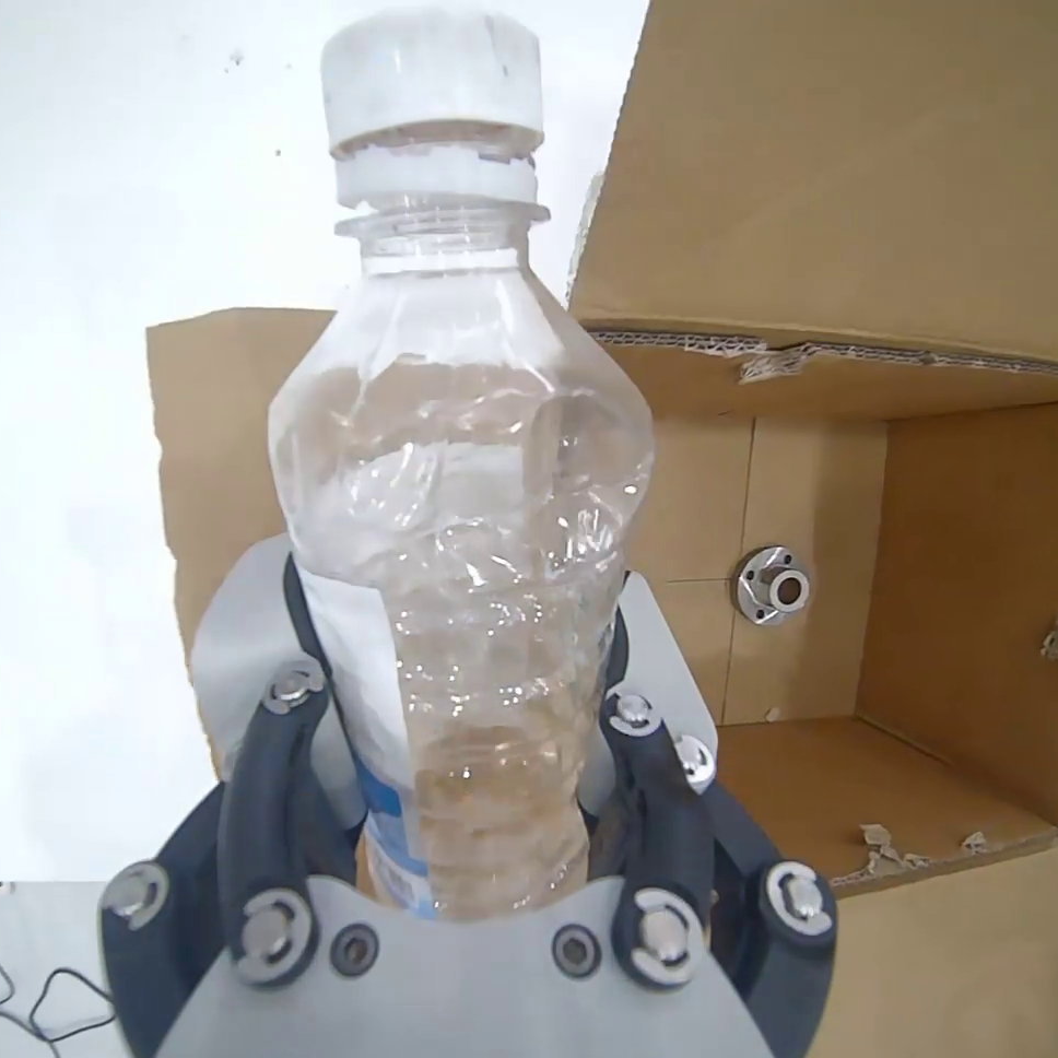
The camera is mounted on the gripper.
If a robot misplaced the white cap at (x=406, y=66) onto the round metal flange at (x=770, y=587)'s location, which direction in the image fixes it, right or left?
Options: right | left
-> left
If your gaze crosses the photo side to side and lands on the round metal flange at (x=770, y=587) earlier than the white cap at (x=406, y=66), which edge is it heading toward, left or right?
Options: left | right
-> left
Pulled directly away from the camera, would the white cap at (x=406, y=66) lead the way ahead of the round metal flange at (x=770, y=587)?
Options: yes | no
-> no
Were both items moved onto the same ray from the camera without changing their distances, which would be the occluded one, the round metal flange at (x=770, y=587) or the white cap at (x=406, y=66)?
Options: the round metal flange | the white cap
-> the round metal flange
